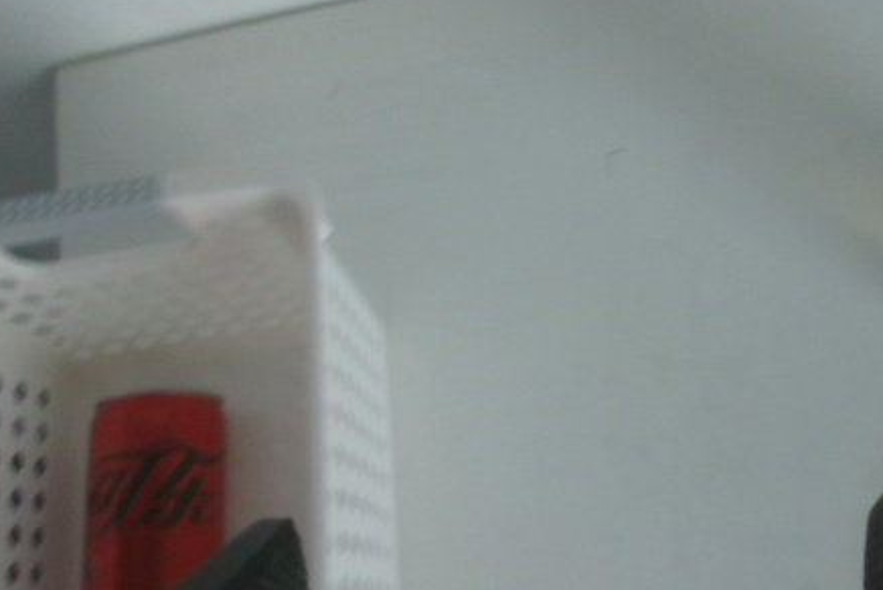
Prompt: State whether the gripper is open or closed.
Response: The gripper is open.

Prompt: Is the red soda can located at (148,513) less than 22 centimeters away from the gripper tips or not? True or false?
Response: false

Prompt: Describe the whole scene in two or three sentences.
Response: A white plastic basket with perforated sides sits at the left on a pale, mostly empty surface, and a red can with dark script lettering is inside it. Dark gripper fingertips show at the bottom, one in front of the can and the other at the right edge. The image is somewhat blurry and dimly lit, with a small dark mark on the surface toward the upper right.

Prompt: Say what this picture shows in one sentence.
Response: A red can with dark script lettering lies in a white perforated plastic basket on a pale surface, with dark gripper fingertips at the edges of the view.

